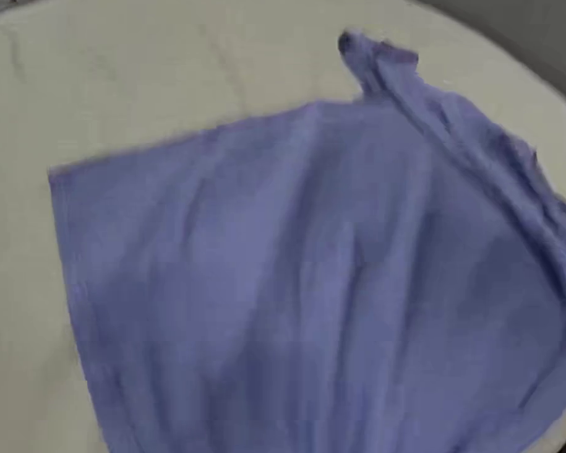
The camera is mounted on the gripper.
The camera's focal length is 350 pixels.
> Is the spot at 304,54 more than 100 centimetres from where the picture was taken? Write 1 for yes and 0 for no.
0
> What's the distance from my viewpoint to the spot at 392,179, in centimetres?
roughly 33.8 centimetres
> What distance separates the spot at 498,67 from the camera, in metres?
roughly 0.759 metres
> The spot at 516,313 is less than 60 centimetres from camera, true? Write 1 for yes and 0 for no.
1
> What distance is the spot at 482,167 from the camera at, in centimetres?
roughly 38.1 centimetres
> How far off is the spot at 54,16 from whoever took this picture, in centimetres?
roughly 64.9 centimetres
